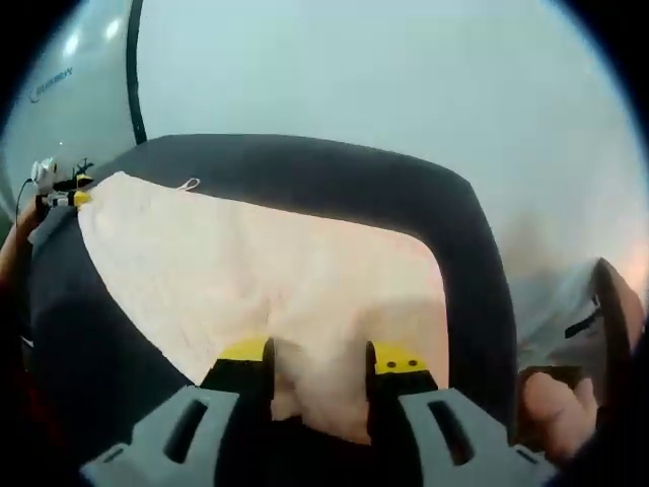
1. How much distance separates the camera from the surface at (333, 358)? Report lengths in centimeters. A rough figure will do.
11
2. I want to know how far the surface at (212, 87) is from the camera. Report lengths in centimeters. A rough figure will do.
43
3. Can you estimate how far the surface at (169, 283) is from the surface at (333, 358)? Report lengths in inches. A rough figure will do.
6
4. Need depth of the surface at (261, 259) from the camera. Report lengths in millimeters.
168
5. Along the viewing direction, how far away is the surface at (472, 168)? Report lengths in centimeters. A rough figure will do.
34
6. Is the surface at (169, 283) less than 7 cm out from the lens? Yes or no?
No.
